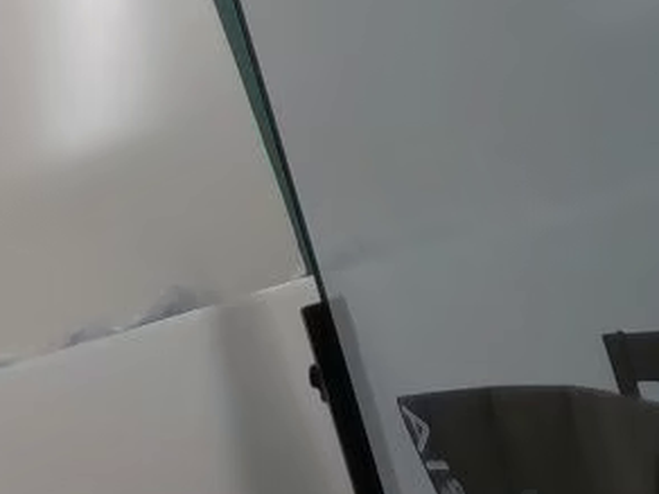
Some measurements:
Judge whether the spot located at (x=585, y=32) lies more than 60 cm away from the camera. No
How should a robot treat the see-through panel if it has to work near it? Move slowly and avoid knocking its edge.
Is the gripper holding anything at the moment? I can't see the gripper holding or touching anything in this photo.
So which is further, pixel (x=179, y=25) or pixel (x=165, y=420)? Pixel (x=179, y=25) is more distant.
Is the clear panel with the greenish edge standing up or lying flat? It looks upright, though it appears tilted in this view.
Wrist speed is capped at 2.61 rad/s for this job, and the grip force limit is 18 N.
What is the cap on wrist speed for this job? The wrist speed is capped at 2.61 rad/s.
